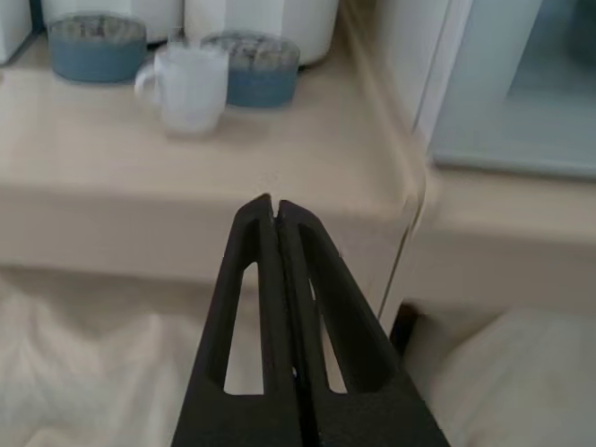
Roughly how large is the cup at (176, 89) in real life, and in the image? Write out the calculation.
Actual span ≈ 8.9 cm
Endpoints: (135, 87), (226, 93)
Apparent span = √((226 - 135)² + (93 - 87)²) = 91 px
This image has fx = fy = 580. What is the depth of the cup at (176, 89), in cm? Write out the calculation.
Depth = focal length · actual span / apparent span = 580 · 8.9 / 91 = 56.7 cm
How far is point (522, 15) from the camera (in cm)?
49.2
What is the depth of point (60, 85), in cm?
68.5
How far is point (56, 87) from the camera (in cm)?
67.9
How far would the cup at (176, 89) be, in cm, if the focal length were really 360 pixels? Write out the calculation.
Depth = focal length · actual span / apparent span = 360 · 8.9 / 91 = 35.2 cm
